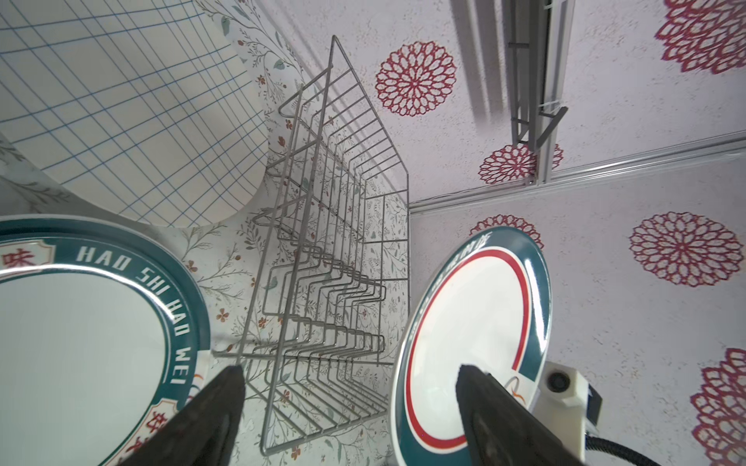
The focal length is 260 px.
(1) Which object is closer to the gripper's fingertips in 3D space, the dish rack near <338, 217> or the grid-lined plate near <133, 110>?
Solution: The grid-lined plate.
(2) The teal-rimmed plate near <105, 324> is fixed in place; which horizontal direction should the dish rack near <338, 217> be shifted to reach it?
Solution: Left.
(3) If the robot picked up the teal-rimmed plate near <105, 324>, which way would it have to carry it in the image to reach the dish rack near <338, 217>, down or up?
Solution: Up.
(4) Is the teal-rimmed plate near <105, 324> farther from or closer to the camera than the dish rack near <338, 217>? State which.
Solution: Closer.
